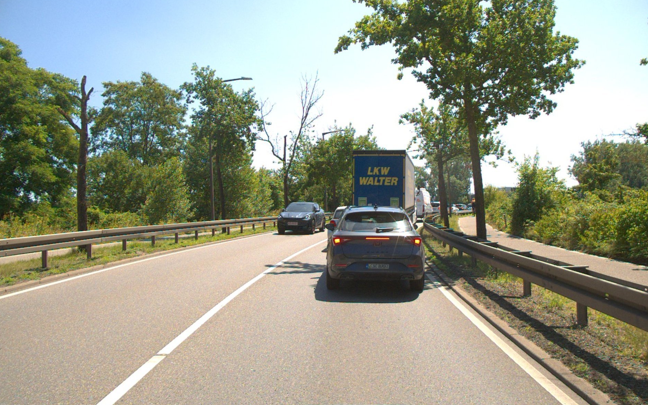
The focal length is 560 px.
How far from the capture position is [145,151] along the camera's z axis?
1998 inches

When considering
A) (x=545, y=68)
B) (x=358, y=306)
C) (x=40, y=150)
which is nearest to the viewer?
(x=358, y=306)

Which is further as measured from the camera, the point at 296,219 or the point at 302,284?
the point at 296,219

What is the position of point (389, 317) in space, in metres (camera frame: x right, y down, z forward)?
(0.87, 1.46, 7.39)

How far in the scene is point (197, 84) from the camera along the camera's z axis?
26.8m

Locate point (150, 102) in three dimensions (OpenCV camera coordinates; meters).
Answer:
(-16.96, -9.27, 54.42)

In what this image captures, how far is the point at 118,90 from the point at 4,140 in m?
24.1

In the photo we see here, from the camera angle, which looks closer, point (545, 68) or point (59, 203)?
point (545, 68)

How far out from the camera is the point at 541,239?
19.5 m

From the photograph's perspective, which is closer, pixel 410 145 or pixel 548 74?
pixel 548 74

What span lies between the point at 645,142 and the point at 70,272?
47.9 feet

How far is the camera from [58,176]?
103 feet

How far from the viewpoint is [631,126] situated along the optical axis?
584 inches

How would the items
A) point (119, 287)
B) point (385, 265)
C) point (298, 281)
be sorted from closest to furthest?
point (385, 265) < point (119, 287) < point (298, 281)

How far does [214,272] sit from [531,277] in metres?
7.11

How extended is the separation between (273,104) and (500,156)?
51.2 ft

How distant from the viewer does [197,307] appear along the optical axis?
8.11m

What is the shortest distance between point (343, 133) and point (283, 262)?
3629cm

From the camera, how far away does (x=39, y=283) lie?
10.2 meters

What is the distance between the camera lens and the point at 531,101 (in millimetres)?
14855

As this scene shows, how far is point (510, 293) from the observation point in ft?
27.2

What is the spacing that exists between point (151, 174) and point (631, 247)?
36672mm

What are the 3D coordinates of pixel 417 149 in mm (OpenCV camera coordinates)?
(4412, -2381, 26264)
